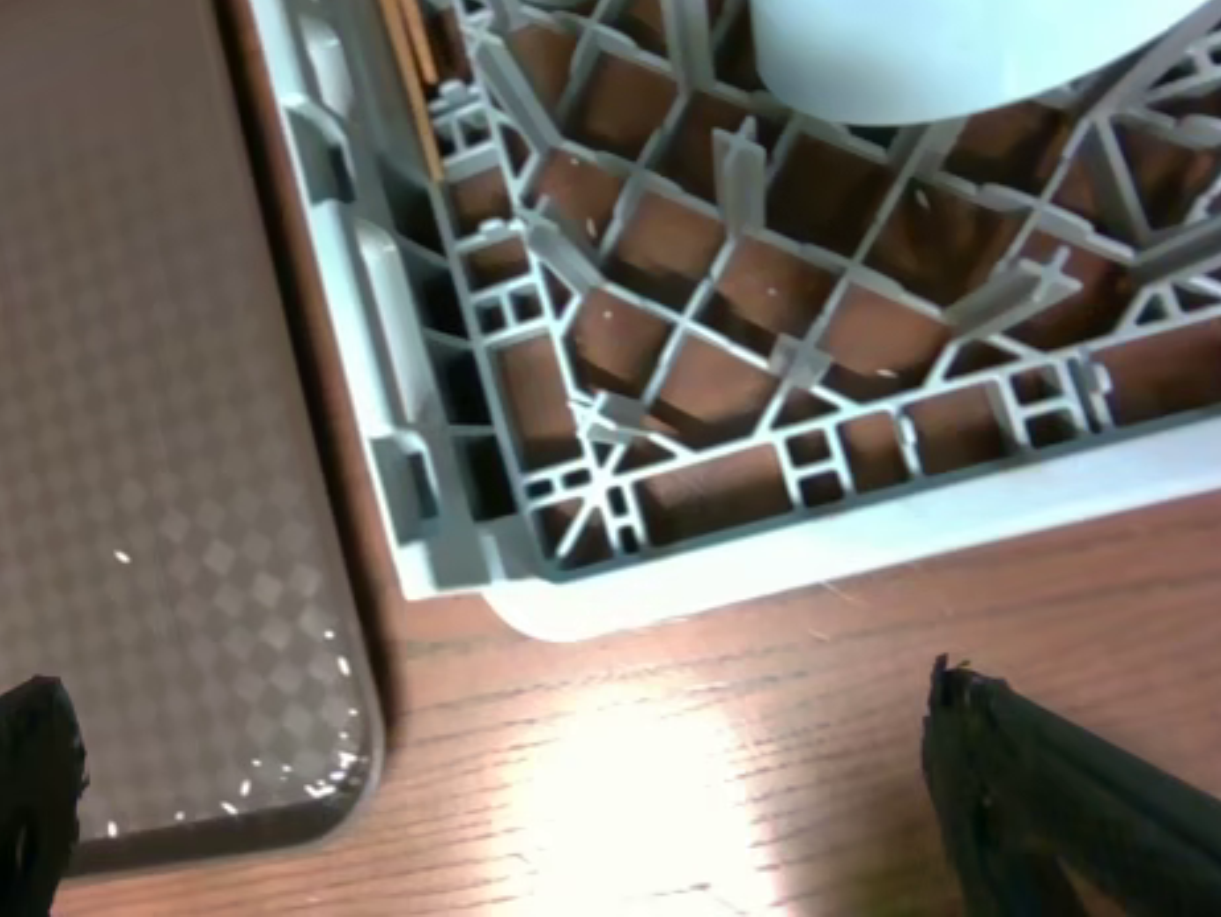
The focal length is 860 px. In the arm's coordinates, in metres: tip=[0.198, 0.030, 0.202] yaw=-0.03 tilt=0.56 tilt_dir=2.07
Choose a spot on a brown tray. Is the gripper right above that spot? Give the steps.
Brown tray: pixel (43, 490)
Where the gripper would land: (660, 574)
Offset right in the image ≈ -0.271 m
Offset up in the image ≈ 0.023 m
Image right, in the arm's axes = (cos(yaw), sin(yaw)) = (cos(-0.03), sin(-0.03)) = (1.000, -0.030)
Image up, in the arm's axes = (-sin(yaw), cos(yaw)) = (0.030, 1.000)
Move = offset right × image right + offset up × image up = -0.271 × (1.000, -0.030) + 0.023 × (0.030, 1.000) = (-0.270, 0.031) m
Goal = tip + move = (0.198, 0.030) + (-0.270, 0.031) = (-0.072, 0.061) m
Length of the move = √((-0.270)² + 0.031²) = 0.272 m
Lined up (within 0.02 m)? 0.272 ≥ 0.02, so no
